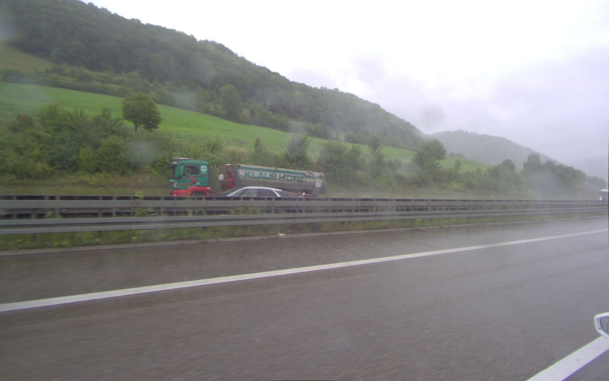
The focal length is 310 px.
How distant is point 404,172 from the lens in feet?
164

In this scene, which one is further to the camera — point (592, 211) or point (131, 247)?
point (592, 211)

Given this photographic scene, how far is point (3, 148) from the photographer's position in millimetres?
25250

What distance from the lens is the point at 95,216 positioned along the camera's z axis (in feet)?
25.7

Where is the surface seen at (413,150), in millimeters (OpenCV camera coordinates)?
(18984, -7138, 55381)

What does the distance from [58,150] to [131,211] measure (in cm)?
2343

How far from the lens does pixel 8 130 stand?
26.6 metres

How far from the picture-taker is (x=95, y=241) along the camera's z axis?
7.87 meters

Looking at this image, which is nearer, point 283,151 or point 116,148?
point 116,148

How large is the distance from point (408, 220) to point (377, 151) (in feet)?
124

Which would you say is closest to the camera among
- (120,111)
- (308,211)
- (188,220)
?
(188,220)

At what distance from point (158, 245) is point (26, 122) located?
112 ft

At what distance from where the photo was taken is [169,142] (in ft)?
108

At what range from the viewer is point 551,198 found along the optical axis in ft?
84.2

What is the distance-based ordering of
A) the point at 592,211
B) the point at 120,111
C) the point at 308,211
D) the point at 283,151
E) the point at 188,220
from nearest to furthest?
the point at 188,220 → the point at 308,211 → the point at 592,211 → the point at 120,111 → the point at 283,151

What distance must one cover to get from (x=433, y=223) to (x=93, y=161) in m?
28.9

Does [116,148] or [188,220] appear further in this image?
[116,148]

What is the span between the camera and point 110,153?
2883 centimetres

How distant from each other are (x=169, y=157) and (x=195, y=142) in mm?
3713

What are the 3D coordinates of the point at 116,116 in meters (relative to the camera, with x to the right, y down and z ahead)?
(-19.49, -7.53, 32.00)

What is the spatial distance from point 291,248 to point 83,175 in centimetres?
2436

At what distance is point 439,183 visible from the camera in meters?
54.0

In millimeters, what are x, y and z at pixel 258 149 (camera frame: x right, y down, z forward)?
(-5746, -4976, 37346)
